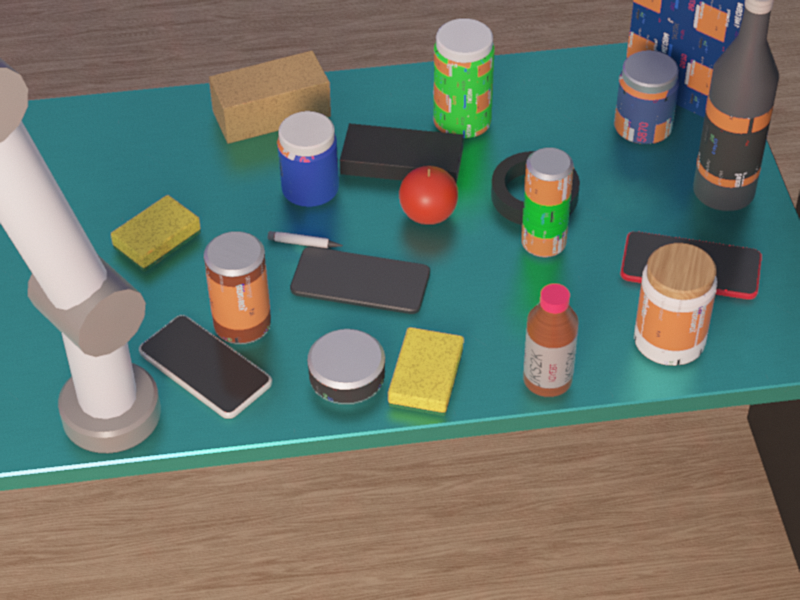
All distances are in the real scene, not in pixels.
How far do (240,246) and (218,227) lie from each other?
0.645 feet

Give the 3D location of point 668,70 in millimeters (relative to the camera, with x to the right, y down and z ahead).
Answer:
(329, -281, 2099)

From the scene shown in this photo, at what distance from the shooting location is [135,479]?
2.910 meters

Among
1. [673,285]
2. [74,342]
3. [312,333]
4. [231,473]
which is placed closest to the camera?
[74,342]

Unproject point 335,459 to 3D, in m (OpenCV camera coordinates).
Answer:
(-0.110, 0.273, 2.934)

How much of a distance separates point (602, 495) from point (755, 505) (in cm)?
25.5

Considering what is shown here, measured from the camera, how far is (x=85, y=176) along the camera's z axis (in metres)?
2.127

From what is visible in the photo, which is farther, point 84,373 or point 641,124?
point 641,124

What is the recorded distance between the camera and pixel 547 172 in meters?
1.932

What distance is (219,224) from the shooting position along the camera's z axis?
6.790 ft

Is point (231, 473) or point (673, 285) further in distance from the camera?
point (231, 473)

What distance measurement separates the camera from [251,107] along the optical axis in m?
2.134

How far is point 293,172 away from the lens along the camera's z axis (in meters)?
2.043

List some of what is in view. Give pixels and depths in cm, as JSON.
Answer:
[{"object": "can", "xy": [346, 366], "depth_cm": 187.5}]

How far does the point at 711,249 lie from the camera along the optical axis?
2.023 meters

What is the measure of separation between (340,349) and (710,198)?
509 millimetres

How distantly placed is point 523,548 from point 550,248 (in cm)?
92.5

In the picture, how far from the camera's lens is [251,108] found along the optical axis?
2.135 metres
